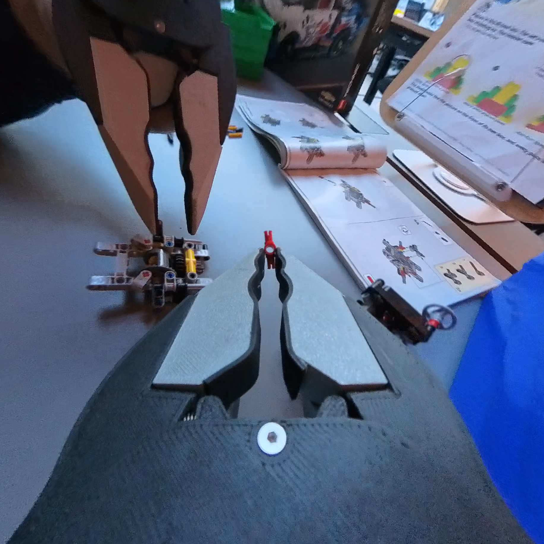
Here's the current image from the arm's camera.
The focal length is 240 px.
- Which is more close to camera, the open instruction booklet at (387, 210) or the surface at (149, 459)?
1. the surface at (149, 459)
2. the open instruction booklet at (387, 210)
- 1
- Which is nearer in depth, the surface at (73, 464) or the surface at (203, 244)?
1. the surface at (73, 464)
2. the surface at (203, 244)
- 1
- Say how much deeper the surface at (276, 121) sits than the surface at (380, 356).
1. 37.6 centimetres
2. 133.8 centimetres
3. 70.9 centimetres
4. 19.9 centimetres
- 1
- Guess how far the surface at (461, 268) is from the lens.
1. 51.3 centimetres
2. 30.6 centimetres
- 2
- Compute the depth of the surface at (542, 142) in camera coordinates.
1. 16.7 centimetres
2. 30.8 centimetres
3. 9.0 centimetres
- 2
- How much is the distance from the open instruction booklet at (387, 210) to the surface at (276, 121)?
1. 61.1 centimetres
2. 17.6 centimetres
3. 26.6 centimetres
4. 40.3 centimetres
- 3
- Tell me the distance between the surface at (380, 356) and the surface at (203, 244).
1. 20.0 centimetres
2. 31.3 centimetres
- 1
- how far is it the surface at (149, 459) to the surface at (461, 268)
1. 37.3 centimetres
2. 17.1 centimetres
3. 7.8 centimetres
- 1
